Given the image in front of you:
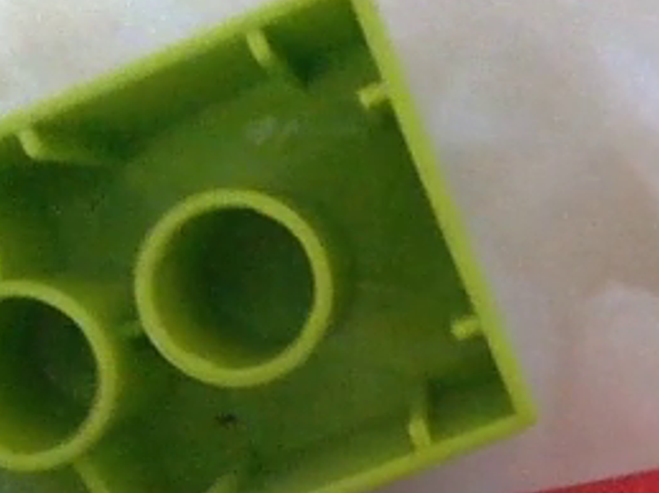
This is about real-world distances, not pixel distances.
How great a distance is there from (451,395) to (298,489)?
1.6 centimetres

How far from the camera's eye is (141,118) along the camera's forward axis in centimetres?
8.3

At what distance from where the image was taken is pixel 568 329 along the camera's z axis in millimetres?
87

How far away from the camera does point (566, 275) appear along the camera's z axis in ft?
0.28

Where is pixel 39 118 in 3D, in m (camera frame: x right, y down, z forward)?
(-0.020, -0.009, 0.074)

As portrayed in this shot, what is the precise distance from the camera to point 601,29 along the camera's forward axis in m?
0.09

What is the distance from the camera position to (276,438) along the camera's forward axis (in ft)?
0.29

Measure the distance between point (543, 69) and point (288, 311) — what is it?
0.03 meters

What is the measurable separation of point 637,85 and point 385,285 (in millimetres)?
28

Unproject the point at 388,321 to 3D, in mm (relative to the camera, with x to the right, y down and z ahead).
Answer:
(5, 7, 87)

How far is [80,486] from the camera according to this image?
8.8 centimetres

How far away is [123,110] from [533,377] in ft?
0.13

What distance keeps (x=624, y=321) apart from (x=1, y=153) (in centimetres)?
5.2

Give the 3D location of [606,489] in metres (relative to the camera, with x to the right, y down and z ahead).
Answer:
(0.024, 0.021, 0.084)

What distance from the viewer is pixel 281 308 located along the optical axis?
88 mm

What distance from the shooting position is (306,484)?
7.3cm

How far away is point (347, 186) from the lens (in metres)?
0.09

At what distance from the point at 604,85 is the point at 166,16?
0.04 m
